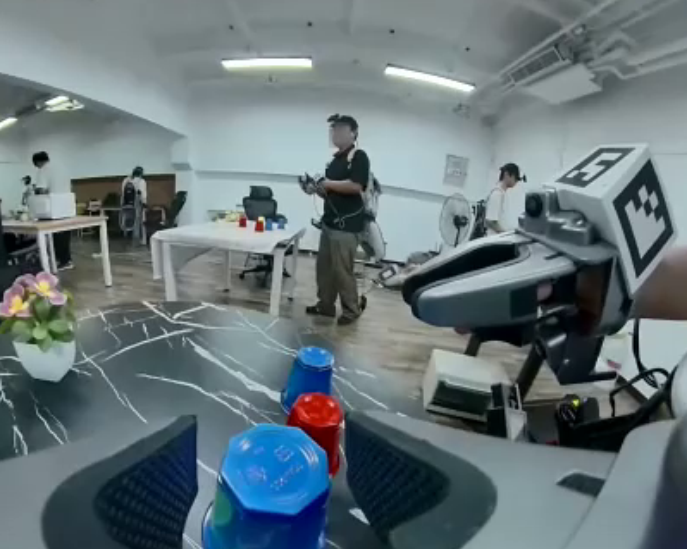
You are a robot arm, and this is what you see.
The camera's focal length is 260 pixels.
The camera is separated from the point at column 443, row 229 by 165 inches.
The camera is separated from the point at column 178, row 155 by 147 inches.
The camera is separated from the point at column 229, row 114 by 150 inches.
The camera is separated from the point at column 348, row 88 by 157 inches.
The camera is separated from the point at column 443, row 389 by 52 inches.
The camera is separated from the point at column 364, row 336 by 85 inches.
